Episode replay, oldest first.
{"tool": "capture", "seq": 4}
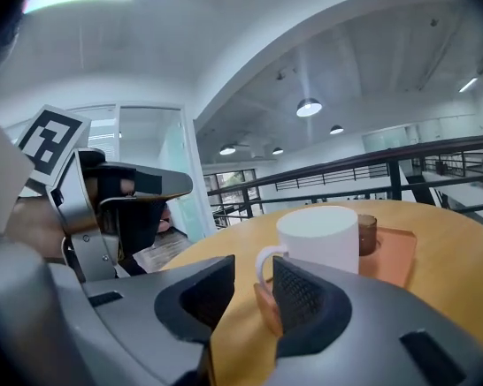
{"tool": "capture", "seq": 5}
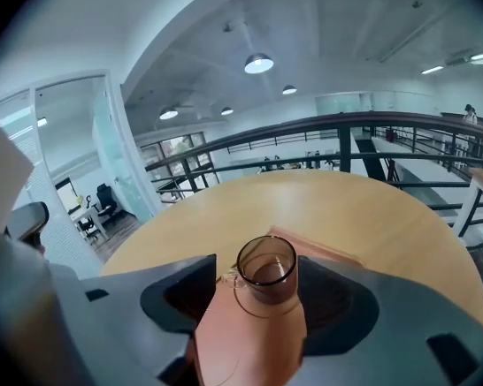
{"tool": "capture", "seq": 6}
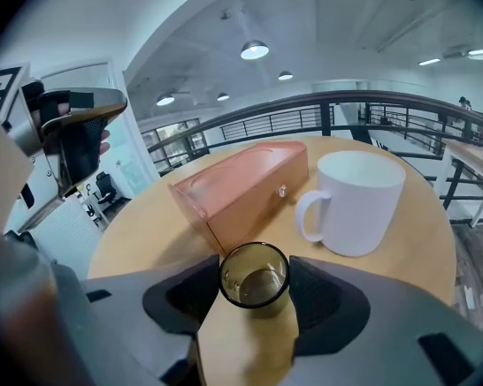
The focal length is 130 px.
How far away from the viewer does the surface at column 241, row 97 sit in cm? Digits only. 519
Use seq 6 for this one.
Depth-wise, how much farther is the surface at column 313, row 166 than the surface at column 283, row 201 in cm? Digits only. 8
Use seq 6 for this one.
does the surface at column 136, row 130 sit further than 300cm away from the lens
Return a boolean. false
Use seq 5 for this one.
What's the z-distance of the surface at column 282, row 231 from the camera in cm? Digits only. 28
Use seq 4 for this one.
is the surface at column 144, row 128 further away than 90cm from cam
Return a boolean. true
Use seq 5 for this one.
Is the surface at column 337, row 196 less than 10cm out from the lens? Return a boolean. false
